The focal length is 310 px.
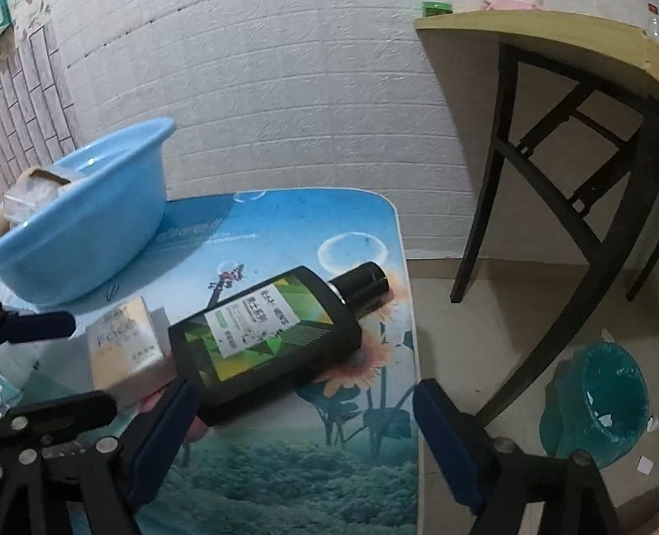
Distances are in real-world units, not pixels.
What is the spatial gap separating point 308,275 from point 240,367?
64 millimetres

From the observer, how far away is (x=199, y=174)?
0.76 m

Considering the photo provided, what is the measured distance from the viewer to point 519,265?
919 millimetres

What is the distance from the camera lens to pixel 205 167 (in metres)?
0.74

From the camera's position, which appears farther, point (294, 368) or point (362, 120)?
point (362, 120)

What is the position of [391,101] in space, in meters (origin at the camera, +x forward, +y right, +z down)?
(0.616, 0.144, -0.373)

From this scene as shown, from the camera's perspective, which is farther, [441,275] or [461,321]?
[441,275]

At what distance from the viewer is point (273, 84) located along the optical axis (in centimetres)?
59.9

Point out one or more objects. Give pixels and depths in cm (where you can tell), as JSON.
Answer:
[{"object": "teal bin", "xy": [601, 404]}, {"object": "dark-framed side table", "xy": [561, 51]}, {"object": "flat black bottle", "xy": [266, 343], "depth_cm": 13.9}, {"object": "counter", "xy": [288, 465], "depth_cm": 11.4}]

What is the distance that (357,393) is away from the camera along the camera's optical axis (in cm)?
14.1

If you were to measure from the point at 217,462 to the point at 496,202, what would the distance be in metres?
0.87

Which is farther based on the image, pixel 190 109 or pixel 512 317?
pixel 512 317

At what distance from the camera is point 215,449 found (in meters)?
0.12

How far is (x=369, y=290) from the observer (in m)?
0.17

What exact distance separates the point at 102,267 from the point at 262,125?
0.58 meters

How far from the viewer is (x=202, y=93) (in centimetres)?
60.6

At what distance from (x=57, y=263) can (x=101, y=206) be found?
0.06m

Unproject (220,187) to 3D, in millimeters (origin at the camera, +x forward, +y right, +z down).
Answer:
(788, -292, -223)
